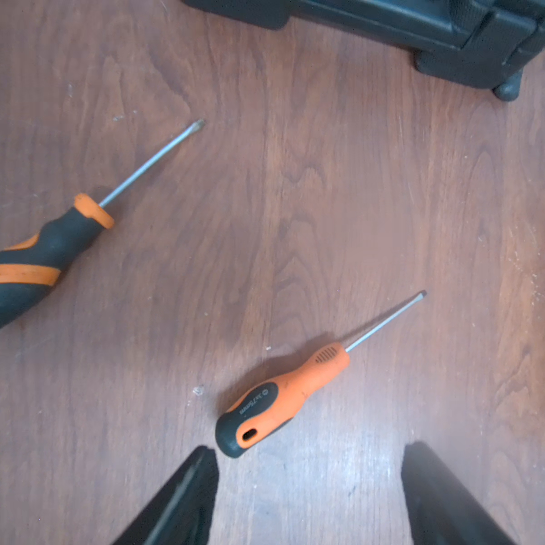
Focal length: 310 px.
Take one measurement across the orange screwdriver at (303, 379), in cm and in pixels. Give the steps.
True size ~ 15.7 cm
Edge pixels: (217, 442), (426, 292)
Size in the image = sqrt((426 - 217)**2 + (442 - 292)**2) = 257 px
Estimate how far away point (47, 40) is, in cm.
16.8
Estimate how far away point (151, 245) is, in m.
0.175
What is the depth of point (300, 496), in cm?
18.9
